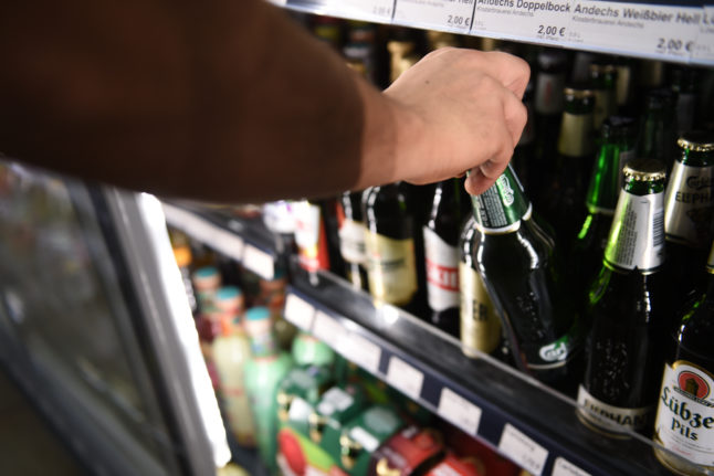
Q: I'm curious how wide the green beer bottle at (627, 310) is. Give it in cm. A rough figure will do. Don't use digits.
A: Seven centimetres
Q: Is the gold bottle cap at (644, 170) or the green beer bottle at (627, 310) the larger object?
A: The green beer bottle
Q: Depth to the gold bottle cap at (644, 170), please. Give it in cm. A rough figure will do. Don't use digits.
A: Sixty-four centimetres
